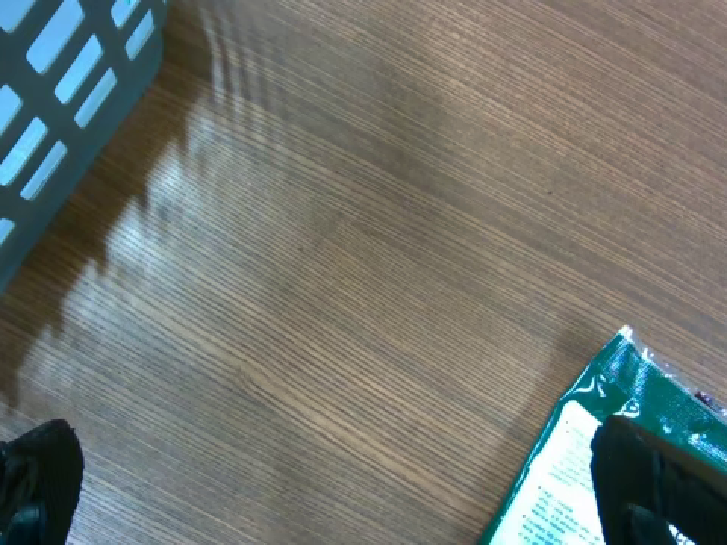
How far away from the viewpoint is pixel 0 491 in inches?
2.70

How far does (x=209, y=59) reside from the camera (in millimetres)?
263

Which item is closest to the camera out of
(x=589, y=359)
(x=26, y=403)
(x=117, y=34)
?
(x=117, y=34)

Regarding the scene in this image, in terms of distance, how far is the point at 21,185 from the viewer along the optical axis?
0.587 ft

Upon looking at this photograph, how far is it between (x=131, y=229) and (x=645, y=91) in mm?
303

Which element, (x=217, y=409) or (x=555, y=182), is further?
(x=555, y=182)

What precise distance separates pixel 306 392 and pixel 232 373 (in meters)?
0.037

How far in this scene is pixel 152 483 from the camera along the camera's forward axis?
0.222 metres

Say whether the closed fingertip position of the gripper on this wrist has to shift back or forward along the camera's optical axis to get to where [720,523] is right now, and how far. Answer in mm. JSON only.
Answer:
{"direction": "back", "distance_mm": 27}

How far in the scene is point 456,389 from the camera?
25.2 centimetres

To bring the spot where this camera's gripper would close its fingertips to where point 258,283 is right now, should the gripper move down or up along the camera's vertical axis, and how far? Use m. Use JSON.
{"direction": "up", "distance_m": 0.028}

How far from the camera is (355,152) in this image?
0.266 meters

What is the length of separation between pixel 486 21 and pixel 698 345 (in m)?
0.218

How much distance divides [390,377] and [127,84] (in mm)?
189

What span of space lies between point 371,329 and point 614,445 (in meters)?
0.166

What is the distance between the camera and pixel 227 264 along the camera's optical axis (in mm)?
245

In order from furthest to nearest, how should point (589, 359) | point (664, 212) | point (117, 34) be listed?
point (664, 212) > point (589, 359) > point (117, 34)

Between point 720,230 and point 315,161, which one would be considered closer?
point 315,161

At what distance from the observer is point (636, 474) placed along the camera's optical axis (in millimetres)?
82

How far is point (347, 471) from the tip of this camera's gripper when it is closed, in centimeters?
15.5

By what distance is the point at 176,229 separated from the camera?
244 millimetres

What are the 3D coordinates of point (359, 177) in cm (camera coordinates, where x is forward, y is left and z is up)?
(26.3, 0.2, 5.0)

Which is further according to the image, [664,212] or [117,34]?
[664,212]

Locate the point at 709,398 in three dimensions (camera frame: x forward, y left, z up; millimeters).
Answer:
(272, -186, -68)

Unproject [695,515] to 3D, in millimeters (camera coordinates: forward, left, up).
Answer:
(71, -47, -34)

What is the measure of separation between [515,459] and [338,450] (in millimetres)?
90

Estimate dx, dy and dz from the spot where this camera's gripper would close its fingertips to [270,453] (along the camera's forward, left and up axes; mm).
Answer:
(138, 39, -53)
